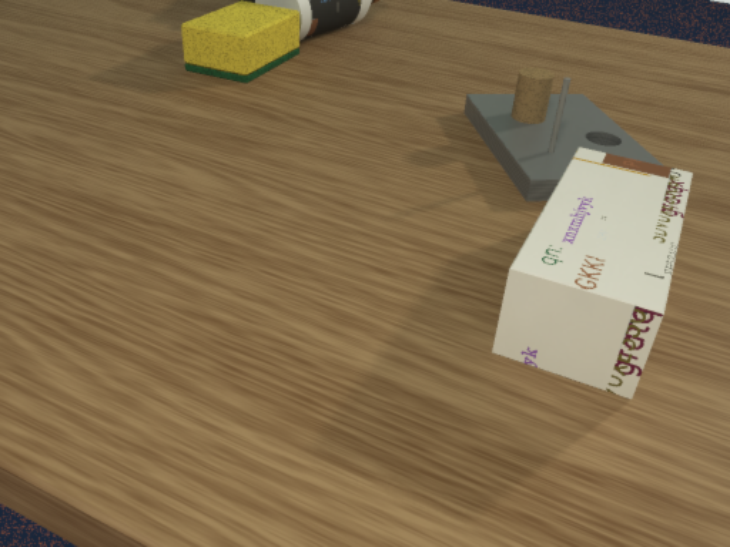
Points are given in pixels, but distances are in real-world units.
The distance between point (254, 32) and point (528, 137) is 0.244 m.
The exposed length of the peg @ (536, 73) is 0.033 m.
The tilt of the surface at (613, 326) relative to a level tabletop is 90 deg.
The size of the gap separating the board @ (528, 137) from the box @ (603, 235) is 0.022 m.
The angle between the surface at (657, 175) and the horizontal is 0 deg.
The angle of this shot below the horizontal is 35 deg.
